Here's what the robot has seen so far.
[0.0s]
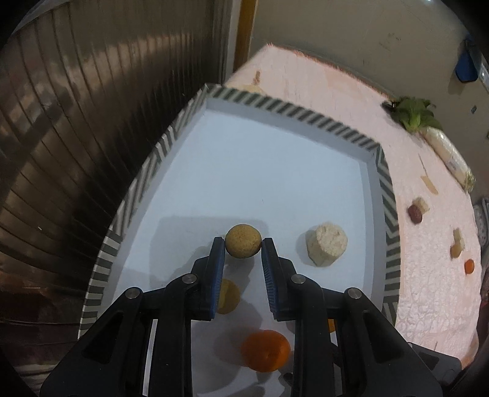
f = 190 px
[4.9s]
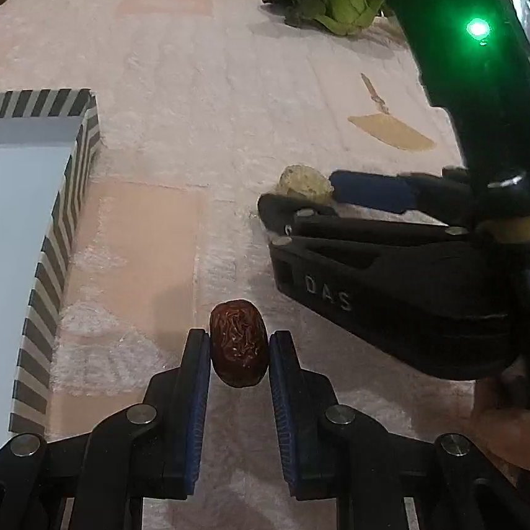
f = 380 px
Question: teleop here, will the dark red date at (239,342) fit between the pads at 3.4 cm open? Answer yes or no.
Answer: yes

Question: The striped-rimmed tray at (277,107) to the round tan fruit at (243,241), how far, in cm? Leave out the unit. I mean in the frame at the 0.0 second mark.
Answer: 15.5

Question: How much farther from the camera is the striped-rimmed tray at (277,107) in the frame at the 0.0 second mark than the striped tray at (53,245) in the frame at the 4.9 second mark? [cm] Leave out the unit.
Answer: 5.2

